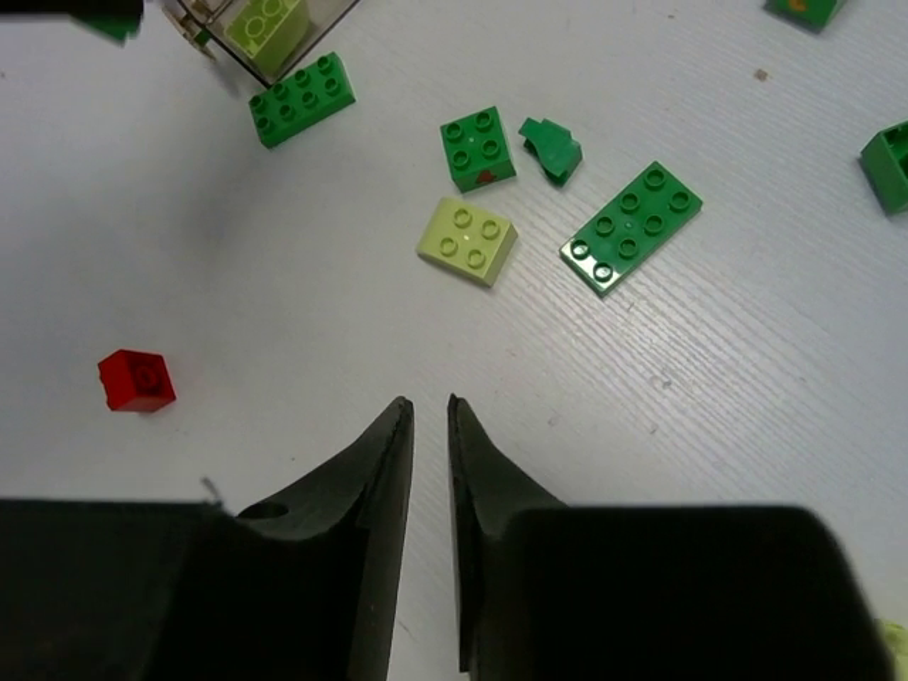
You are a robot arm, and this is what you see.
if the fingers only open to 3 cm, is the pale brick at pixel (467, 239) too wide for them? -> Yes
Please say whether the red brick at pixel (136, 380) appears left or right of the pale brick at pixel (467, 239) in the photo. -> Left
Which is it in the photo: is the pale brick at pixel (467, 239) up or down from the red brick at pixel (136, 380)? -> Up
